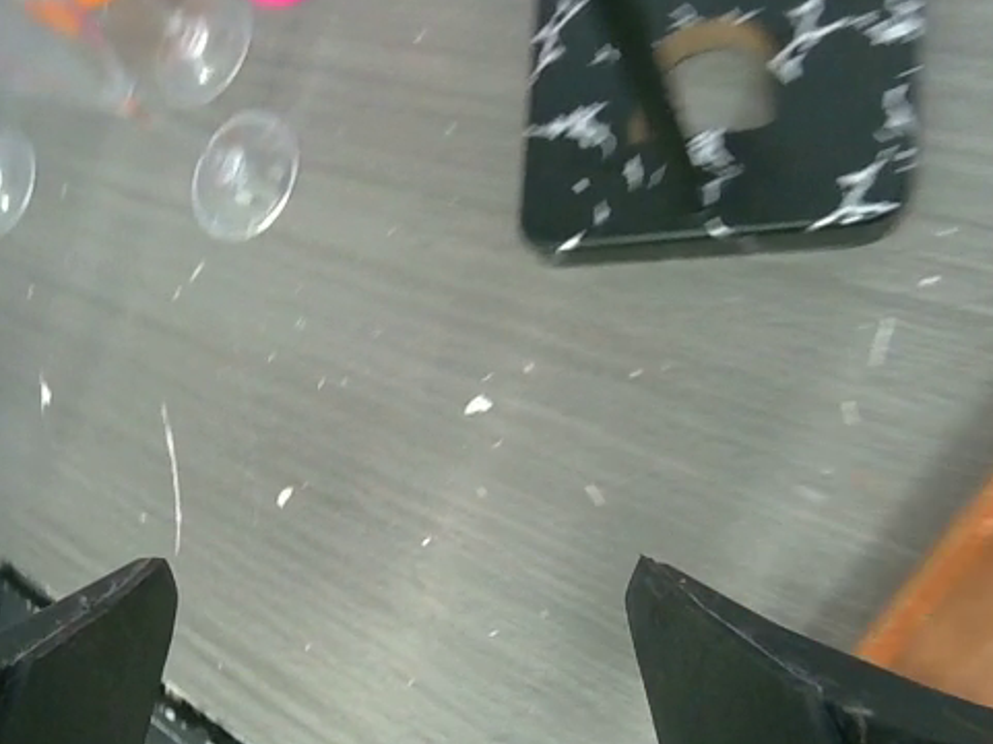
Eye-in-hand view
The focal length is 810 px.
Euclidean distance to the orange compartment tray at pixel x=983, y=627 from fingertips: 0.216 metres
